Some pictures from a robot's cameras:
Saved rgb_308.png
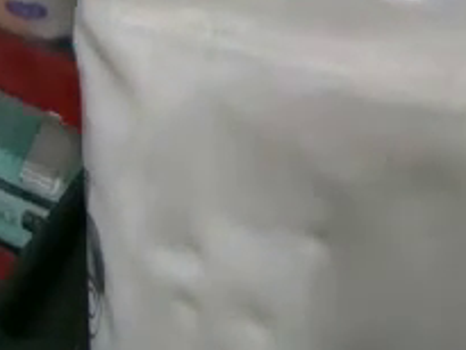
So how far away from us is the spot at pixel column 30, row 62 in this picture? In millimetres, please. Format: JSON {"answer_mm": 471}
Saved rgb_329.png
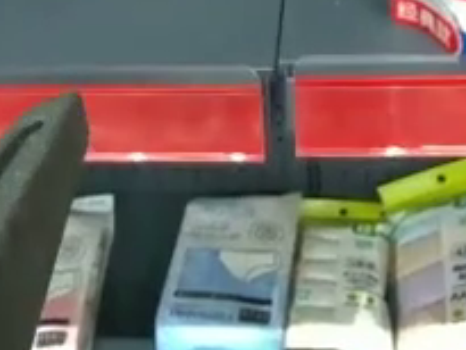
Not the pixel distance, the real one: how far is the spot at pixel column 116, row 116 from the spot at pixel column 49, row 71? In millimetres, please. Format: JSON {"answer_mm": 41}
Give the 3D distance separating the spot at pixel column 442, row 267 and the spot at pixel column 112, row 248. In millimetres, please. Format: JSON {"answer_mm": 349}
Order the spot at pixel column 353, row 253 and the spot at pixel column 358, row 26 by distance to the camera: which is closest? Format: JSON {"answer": "spot at pixel column 358, row 26"}
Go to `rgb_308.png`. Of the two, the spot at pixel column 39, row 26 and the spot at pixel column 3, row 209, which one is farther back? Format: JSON {"answer": "spot at pixel column 3, row 209"}
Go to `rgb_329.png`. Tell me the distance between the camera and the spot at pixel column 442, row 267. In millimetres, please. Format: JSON {"answer_mm": 716}
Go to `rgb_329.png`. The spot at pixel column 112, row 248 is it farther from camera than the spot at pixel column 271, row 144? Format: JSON {"answer": true}
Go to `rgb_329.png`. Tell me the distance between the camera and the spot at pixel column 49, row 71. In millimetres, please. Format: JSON {"answer_mm": 382}
